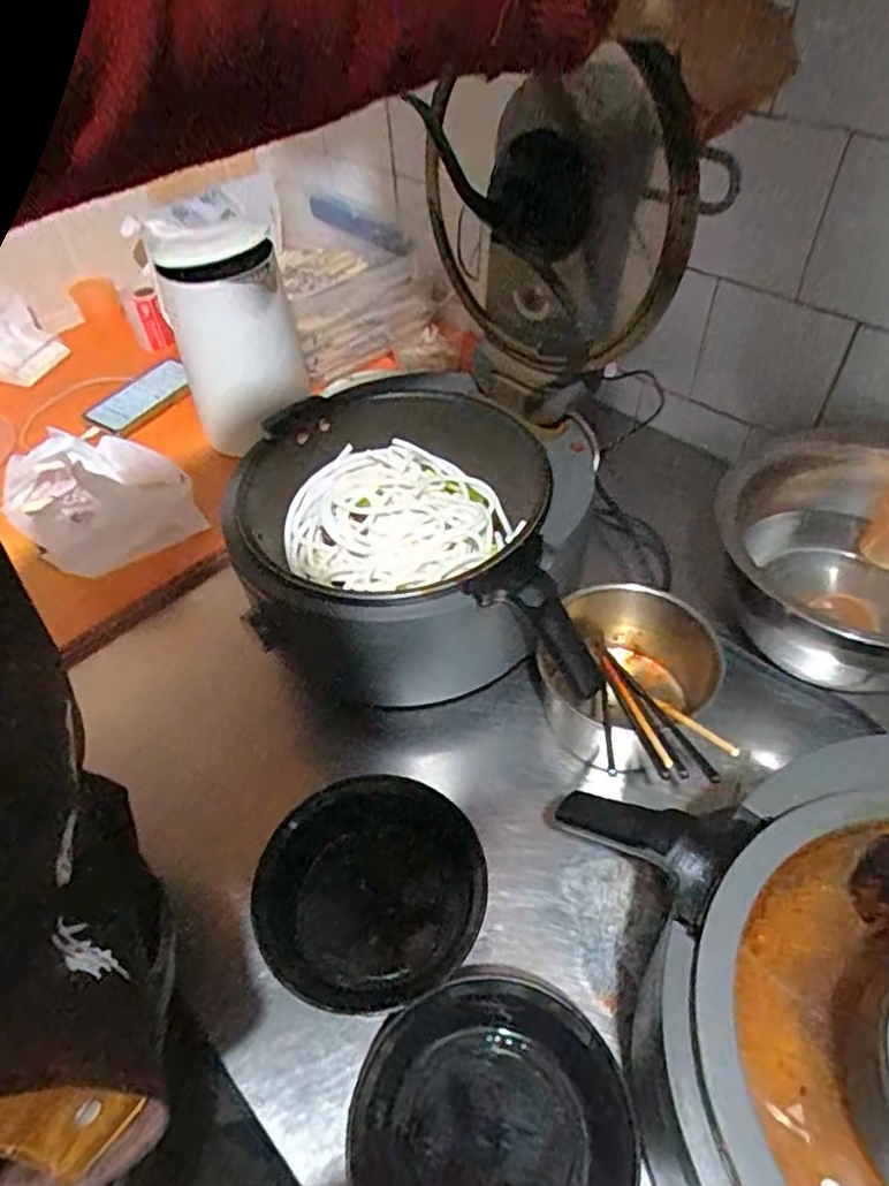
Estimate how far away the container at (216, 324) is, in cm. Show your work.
Edges: (177, 230), (242, 457)
Physical span ≈ 27.7 cm
Apparent span = sqrt((242 - 177)^2 + (457 - 230)^2) = 236 px
Focal length ≈ 720 px
Distance from the camera = focal length * physical span / apparent span = 720 * 27.7 / 236 = 84.5 cm
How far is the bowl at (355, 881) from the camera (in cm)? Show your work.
Edges: (365, 775), (365, 1017)
Physical span ≈ 18.6 cm
Apparent span = 1017 - 775 = 242 px
Distance from the camera = focal length * physical span / apparent span = 720 * 18.6 / 242 = 55.3 cm
